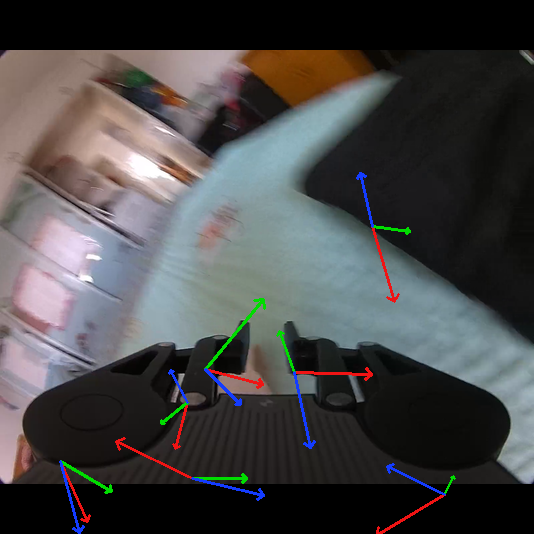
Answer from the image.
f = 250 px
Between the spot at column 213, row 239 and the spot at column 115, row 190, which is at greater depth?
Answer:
the spot at column 115, row 190
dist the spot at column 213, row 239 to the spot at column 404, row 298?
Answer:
0.37 m
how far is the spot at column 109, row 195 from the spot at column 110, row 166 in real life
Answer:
0.67 m
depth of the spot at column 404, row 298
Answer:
0.14 m
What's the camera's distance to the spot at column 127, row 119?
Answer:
2.14 m
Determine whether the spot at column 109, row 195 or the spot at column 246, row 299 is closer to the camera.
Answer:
the spot at column 246, row 299
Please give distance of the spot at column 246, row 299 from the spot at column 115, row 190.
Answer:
2.78 m
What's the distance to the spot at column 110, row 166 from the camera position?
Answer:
2.53 m
